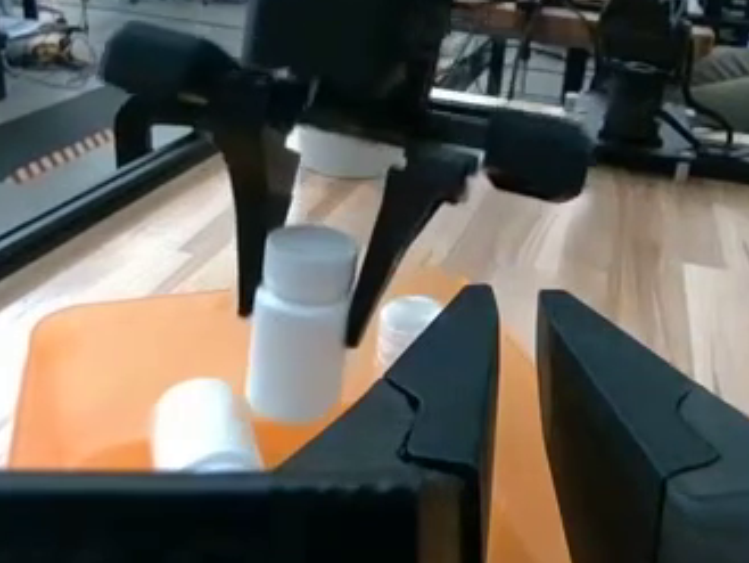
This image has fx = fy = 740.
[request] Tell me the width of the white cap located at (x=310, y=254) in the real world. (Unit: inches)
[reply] Approx. 1.3 inches
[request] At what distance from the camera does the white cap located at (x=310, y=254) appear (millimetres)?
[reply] Approx. 267 millimetres
